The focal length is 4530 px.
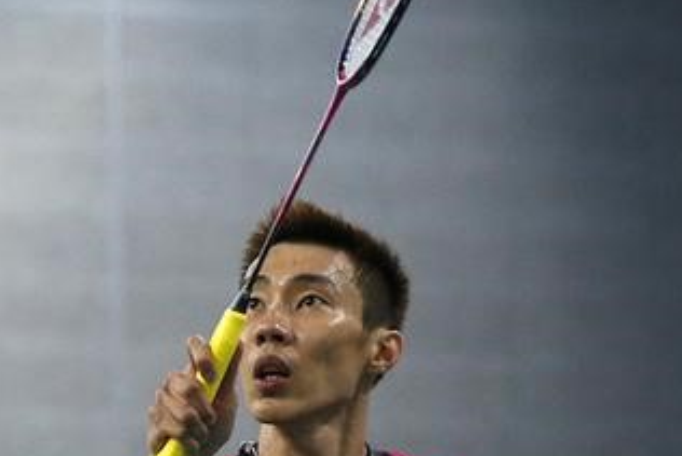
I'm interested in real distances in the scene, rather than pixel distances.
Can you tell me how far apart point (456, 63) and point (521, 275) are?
602 mm

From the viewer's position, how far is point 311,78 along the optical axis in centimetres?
1200

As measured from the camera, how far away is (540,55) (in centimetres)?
1234

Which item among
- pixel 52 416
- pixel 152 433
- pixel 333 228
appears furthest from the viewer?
pixel 52 416

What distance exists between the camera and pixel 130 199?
461 inches

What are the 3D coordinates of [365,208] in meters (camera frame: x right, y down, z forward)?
(0.07, -0.05, 11.97)

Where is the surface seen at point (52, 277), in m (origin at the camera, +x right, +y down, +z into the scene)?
(-0.73, 0.13, 11.54)

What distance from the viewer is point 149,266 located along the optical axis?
11.7m

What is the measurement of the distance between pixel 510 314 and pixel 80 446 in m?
1.33

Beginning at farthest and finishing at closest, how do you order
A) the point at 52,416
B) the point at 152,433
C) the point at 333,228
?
the point at 52,416, the point at 333,228, the point at 152,433

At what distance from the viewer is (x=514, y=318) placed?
39.6 ft

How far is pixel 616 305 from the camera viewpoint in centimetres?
1225

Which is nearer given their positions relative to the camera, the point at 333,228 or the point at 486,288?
the point at 333,228

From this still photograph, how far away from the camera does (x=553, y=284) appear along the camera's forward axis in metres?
12.2

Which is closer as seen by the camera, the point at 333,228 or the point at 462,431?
the point at 333,228

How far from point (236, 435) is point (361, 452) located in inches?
177

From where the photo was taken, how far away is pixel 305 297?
7.09m

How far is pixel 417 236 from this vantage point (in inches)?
474

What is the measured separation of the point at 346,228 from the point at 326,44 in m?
4.86

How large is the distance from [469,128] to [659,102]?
0.61 m

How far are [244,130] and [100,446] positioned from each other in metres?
0.99

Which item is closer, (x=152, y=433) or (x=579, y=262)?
(x=152, y=433)

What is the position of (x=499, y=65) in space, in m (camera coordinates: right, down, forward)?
(0.43, -0.44, 12.27)
